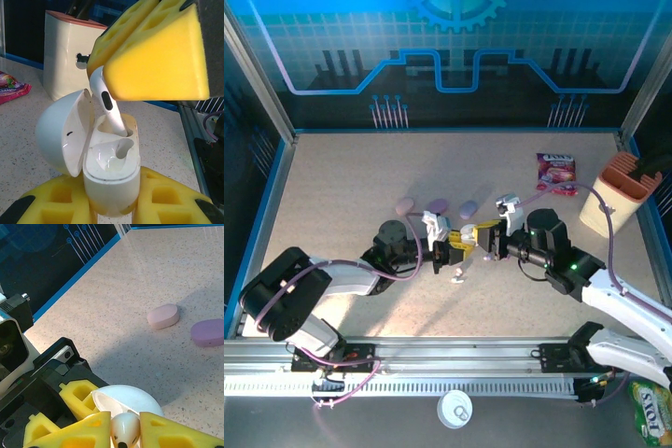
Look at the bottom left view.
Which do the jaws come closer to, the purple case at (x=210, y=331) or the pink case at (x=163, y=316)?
purple case

